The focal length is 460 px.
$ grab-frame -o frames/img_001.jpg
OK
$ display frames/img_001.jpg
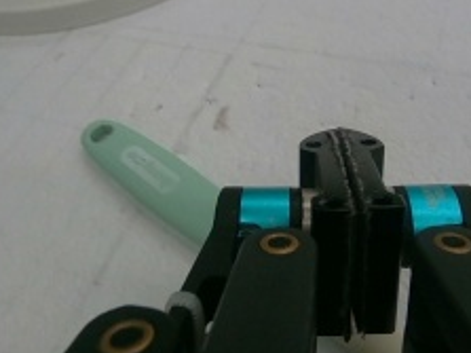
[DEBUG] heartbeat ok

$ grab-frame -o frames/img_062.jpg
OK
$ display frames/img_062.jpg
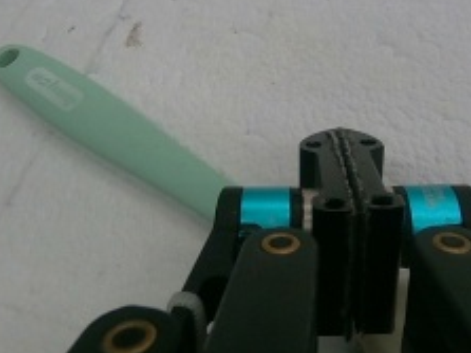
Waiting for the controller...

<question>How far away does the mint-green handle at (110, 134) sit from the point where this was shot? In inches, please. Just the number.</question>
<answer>5.3</answer>
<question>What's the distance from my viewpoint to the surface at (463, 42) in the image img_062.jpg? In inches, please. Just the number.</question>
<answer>4.9</answer>
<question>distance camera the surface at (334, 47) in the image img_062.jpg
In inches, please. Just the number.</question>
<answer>5.3</answer>
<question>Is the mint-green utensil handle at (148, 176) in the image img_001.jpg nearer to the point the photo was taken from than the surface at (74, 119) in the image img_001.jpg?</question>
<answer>yep</answer>
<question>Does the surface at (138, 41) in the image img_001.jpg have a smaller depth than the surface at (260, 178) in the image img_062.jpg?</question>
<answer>nope</answer>
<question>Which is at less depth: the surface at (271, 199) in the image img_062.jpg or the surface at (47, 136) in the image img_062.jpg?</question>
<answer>surface at (271, 199) in the image img_062.jpg</answer>
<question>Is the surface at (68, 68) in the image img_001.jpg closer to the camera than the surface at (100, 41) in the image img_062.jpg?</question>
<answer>nope</answer>
